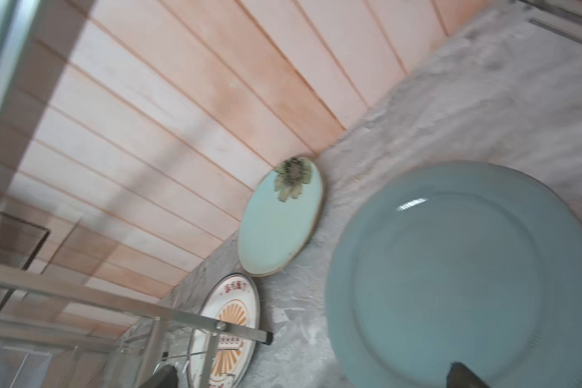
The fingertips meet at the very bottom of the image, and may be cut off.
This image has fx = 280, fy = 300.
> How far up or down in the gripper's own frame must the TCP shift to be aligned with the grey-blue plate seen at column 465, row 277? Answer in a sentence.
The gripper should go 64 millimetres down.
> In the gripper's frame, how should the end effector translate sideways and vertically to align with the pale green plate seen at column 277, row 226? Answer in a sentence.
Go 53 millimetres left and 129 millimetres down.
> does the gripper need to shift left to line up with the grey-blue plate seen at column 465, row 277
no
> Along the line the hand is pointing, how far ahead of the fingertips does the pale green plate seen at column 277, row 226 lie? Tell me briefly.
356 millimetres from the fingertips.
